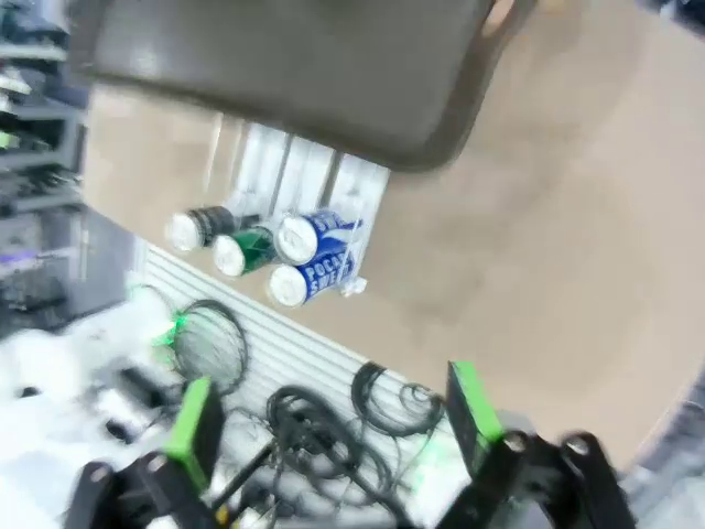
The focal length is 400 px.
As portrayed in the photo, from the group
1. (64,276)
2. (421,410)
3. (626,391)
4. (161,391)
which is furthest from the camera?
(64,276)

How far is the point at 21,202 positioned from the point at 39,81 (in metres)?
1.222

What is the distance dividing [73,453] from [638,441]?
1332 millimetres

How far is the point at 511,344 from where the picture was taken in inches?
19.04

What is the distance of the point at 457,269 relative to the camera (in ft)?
1.611

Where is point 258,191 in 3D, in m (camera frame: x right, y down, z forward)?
(-0.139, -0.120, 0.568)

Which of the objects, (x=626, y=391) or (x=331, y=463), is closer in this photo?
(x=626, y=391)

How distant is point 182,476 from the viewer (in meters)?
0.096

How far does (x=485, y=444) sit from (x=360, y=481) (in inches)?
30.42

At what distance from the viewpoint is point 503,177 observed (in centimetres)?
44.3

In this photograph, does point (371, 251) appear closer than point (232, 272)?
No

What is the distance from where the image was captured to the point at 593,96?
1.237ft

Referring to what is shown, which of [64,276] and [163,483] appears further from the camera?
[64,276]

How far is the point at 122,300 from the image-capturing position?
85.18 inches

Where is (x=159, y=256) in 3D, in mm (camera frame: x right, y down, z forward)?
(-476, -42, 903)

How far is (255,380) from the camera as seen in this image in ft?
2.847

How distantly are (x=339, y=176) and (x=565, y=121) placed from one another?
294 millimetres

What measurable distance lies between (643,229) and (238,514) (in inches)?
40.78

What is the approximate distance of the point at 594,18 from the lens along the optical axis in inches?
13.73

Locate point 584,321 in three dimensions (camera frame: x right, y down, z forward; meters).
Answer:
(0.287, 0.059, 0.439)

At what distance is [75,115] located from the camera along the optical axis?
6.121ft

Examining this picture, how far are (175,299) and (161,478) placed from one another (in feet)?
2.936

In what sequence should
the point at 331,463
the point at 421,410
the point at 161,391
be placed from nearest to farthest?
the point at 421,410
the point at 331,463
the point at 161,391
